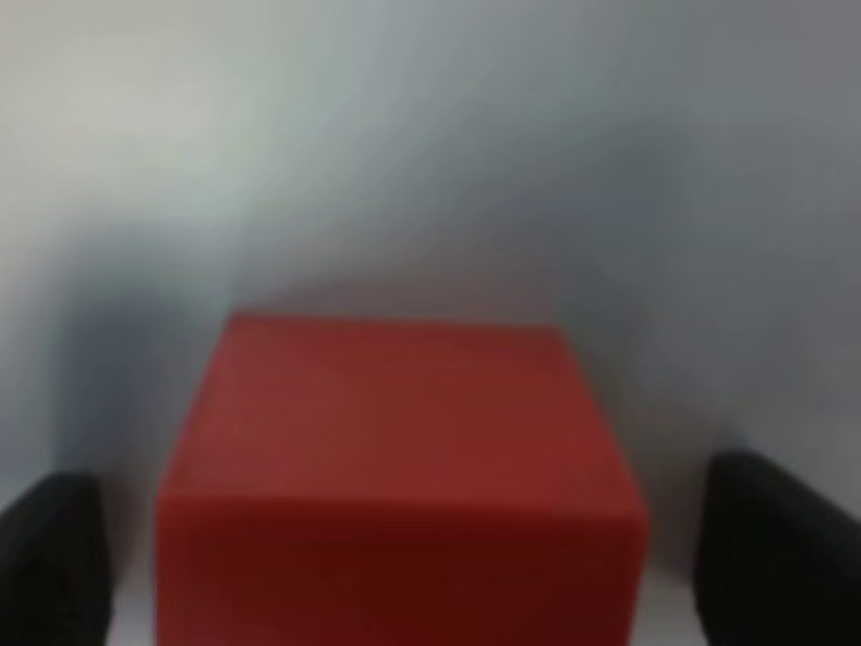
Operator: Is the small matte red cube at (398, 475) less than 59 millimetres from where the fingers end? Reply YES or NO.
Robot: YES
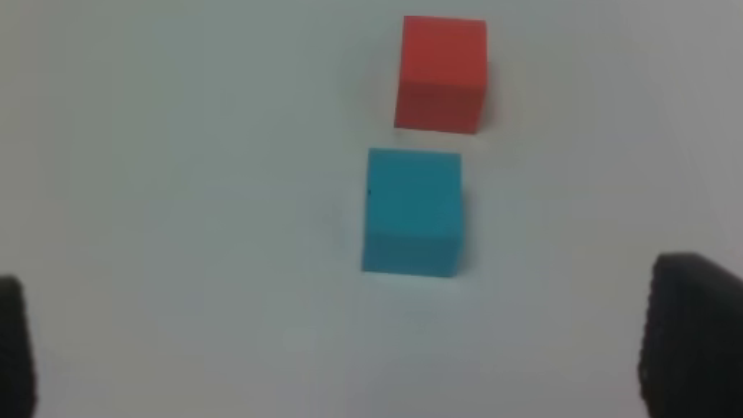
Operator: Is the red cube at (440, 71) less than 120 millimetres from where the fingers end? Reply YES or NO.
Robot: NO
